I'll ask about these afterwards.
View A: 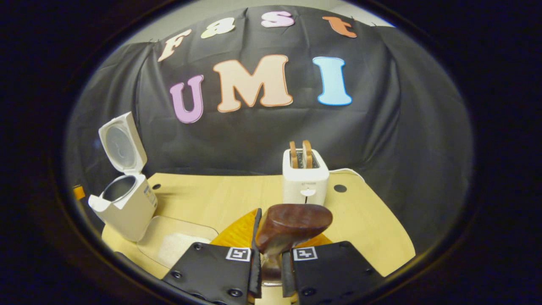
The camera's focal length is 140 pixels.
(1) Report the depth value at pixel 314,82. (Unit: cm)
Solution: approximately 51.8 centimetres
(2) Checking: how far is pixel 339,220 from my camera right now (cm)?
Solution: approximately 34.1 centimetres
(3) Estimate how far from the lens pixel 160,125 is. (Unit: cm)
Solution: approximately 65.8 centimetres
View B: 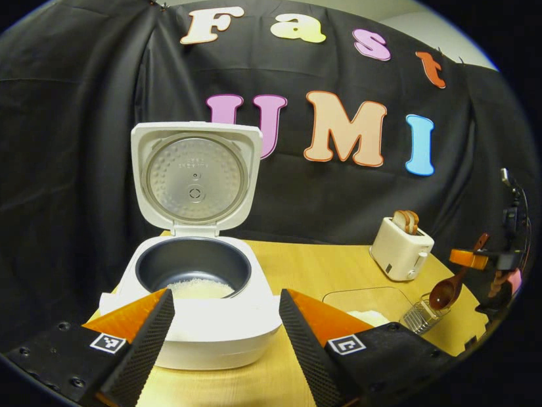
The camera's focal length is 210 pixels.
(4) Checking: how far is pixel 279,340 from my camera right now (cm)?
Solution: approximately 31.7 centimetres
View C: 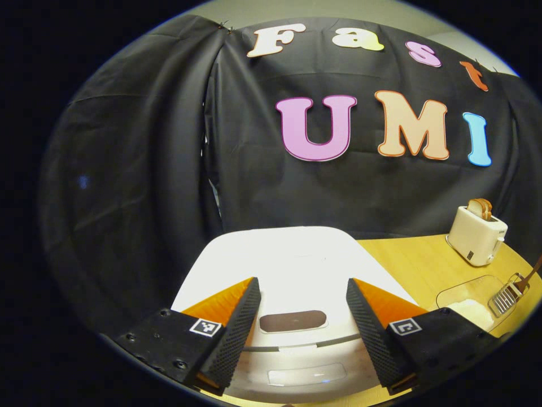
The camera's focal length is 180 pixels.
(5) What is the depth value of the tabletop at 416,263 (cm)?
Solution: approximately 36.3 centimetres
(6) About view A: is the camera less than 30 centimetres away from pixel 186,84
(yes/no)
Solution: no
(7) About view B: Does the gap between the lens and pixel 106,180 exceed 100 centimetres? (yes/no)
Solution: no
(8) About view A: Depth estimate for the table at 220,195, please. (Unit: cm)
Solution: approximately 49.2 centimetres
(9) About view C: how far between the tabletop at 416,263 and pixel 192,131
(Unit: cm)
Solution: approximately 88.6 centimetres
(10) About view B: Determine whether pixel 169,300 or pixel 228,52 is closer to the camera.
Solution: pixel 169,300
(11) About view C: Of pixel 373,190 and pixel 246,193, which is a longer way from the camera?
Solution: pixel 246,193
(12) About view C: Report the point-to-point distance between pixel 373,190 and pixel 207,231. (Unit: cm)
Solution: approximately 66.8 centimetres
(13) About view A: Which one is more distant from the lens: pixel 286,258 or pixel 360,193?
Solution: pixel 360,193
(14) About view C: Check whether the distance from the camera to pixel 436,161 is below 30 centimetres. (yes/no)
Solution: no
